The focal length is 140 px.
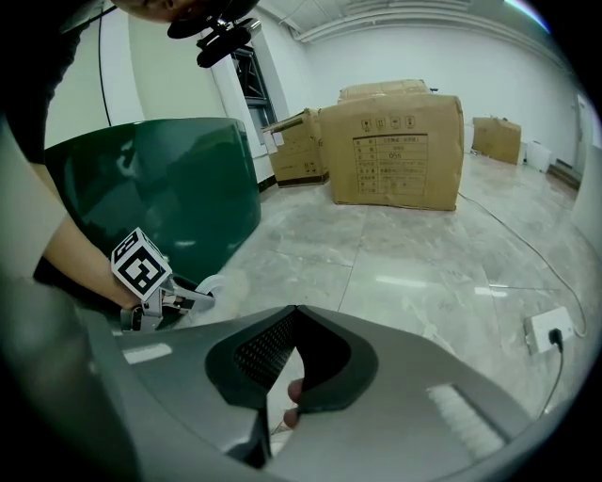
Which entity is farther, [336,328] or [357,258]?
[357,258]

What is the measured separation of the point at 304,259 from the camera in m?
0.455

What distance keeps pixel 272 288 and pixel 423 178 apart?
660mm

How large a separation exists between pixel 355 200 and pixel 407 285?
45.6 centimetres

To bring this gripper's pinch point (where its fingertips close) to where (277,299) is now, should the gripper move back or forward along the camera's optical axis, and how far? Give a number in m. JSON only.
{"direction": "forward", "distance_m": 0.251}

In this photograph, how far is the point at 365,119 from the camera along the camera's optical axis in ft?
1.296

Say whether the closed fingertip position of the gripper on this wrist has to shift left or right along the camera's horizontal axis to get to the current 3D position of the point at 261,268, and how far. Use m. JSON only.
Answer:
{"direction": "left", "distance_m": 0.128}

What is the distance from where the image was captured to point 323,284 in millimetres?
362

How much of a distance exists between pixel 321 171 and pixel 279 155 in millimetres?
363

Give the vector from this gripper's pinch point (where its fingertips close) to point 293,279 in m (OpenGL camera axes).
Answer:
(-0.012, -0.065, -0.296)

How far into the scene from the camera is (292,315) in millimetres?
98

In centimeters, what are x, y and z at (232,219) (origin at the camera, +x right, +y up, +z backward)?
(-27.9, 7.7, -55.2)

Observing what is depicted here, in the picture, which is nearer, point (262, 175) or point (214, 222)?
point (214, 222)

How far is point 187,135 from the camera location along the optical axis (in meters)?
0.300

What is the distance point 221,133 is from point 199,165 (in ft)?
0.517

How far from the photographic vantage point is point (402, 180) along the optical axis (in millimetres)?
465

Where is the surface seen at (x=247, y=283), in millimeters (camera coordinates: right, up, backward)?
(-169, -146, -431)

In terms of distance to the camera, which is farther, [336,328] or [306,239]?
[306,239]

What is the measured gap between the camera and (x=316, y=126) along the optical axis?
81.1 cm

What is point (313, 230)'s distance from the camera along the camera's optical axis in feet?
1.881

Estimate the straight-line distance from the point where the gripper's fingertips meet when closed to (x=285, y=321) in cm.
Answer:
1.6

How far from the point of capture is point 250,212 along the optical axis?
0.656 metres

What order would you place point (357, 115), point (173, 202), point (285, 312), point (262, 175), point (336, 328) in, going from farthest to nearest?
point (262, 175) > point (357, 115) > point (173, 202) > point (285, 312) > point (336, 328)

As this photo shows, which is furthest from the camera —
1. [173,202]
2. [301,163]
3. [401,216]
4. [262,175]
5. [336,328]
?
[262,175]

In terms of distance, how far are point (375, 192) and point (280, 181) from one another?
872 millimetres

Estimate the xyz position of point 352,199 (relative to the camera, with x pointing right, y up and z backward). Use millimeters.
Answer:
(245, 185, -636)

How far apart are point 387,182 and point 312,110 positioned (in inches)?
27.91
